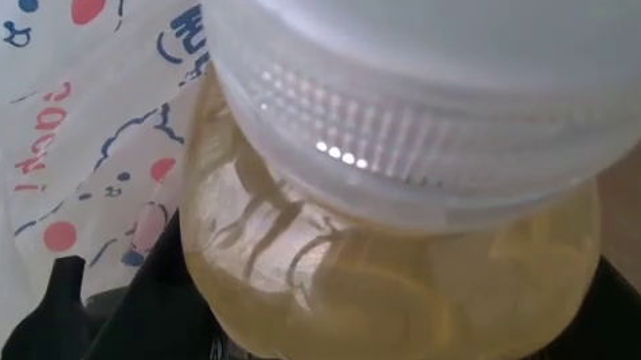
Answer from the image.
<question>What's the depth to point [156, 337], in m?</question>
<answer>0.072 metres</answer>
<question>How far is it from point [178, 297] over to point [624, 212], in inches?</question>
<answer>10.3 inches</answer>
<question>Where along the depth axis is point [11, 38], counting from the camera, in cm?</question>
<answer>13.0 centimetres</answer>
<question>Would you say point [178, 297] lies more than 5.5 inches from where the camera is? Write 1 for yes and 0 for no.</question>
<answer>0</answer>
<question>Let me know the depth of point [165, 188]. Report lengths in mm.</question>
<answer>234 millimetres</answer>
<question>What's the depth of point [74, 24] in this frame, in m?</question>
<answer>0.142 metres</answer>
